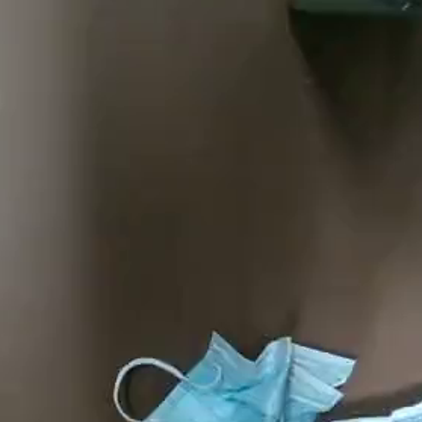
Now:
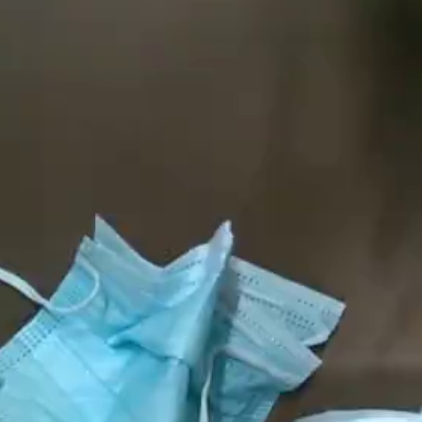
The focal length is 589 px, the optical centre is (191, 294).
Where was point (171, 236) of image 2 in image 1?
[252, 335]
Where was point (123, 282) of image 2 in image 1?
[232, 368]
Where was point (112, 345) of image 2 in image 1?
[225, 399]
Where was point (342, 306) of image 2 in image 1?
[353, 362]
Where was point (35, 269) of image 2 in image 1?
[178, 358]
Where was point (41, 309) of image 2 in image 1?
[182, 381]
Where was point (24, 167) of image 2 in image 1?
[173, 309]
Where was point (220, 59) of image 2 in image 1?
[277, 245]
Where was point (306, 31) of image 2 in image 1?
[324, 224]
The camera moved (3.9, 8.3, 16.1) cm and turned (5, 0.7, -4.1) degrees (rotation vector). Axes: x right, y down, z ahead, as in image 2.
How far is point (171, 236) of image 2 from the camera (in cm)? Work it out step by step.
Same point in image 1: (252, 335)
Lens distortion: small
Corrected for the turn = (252, 335) rotated by (-5, -0.7, 4.1) degrees = (240, 391)
Parallax in y = 391 − 236 = 155 px
Pixels from centre = 391 − 294 = 97 px
Depth = (focal length × move down − pixels from centre × move ahead) ÷ parallax = (589 × 8.3 − 97 × 16.1) ÷ 155 = (4888.7 − 1561.7) ÷ 155 = 3327 ÷ 155 = 21.5 cm
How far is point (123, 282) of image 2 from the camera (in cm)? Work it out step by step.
Same point in image 1: (232, 368)
Lens distortion: small
Corrected for the turn = (232, 368) rotated by (-5, -0.7, 4.1) degrees = (218, 423)
Parallax in y = 423 − 282 = 141 px
Pixels from centre = 423 − 294 = 129 px
Depth = (focal length × move down − pixels from centre × move ahead) ÷ parallax = (589 × 8.3 − 129 × 16.1) ÷ 141 = (4888.7 − 2076.9) ÷ 141 = 2811.8 ÷ 141 = 19.9 cm
